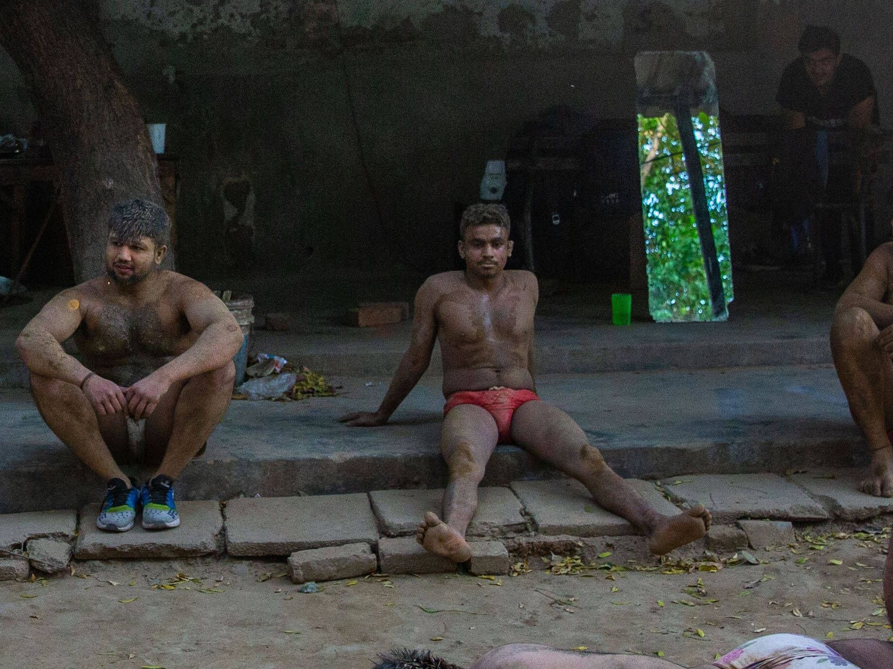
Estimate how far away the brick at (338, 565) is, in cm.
569.9
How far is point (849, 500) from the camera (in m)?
6.14
